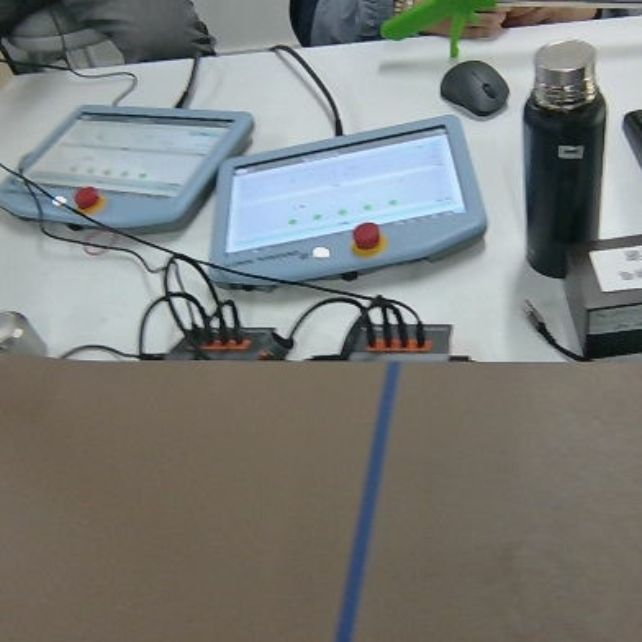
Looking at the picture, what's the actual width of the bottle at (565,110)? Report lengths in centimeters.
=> Roughly 6.2 cm.
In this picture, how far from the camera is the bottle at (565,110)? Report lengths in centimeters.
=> Close to 58.8 cm.
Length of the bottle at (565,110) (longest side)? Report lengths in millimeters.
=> It measures roughly 201 mm.
